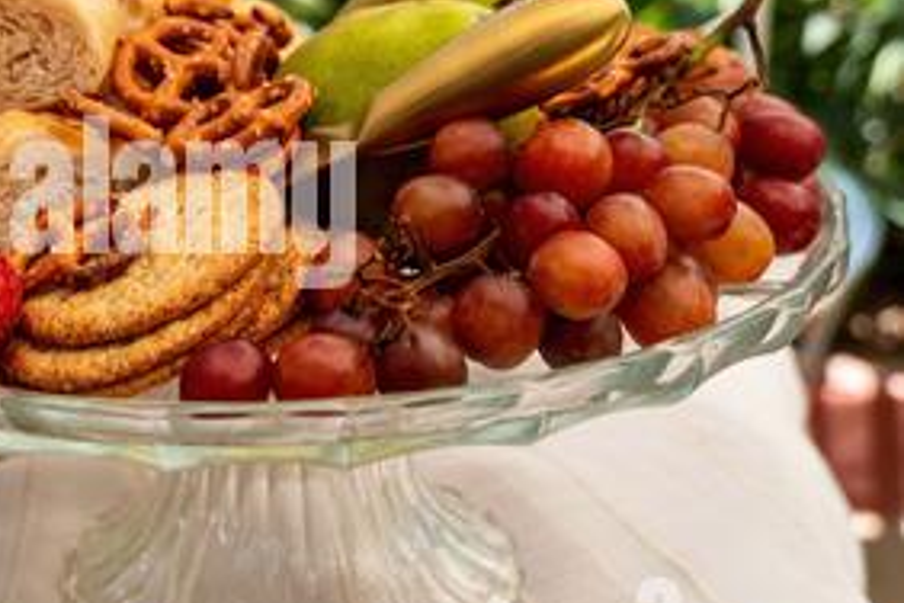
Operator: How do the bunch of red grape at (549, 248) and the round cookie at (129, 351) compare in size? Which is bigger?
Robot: bunch of red grape
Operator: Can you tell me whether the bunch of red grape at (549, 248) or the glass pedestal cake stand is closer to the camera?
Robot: bunch of red grape
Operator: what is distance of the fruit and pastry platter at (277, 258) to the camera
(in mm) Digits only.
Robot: 660
